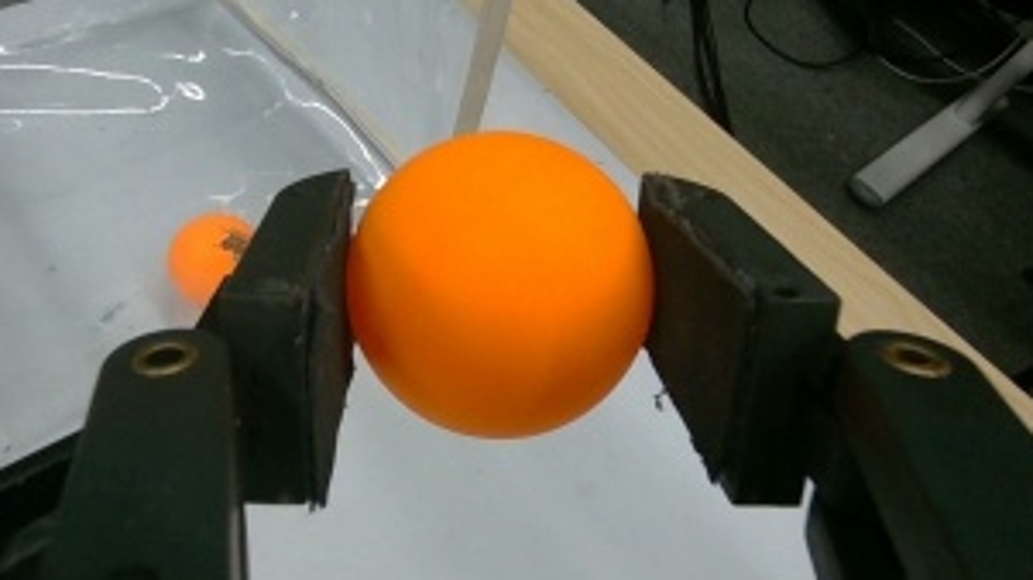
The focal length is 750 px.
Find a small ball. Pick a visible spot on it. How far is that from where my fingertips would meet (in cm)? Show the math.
Where the fingertips would meet: at (493, 231), depth ≈ 11.2 cm
Small ball: at (211, 252), depth ≈ 30.1 cm
Ahead = object depth − fingertip depth = 30.1 − 11.2 = 18.9 cm
Right of the fingertips ≈ -9.9 cm
Down from the fingertips ≈ 2.0 cm
Distance = √(ahead² + right² + down²) = √(18.9² + (-9.9)² + 2.0²) = 21.4 cm
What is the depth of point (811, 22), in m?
1.576
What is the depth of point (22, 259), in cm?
32.7
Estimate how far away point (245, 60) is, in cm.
41.4
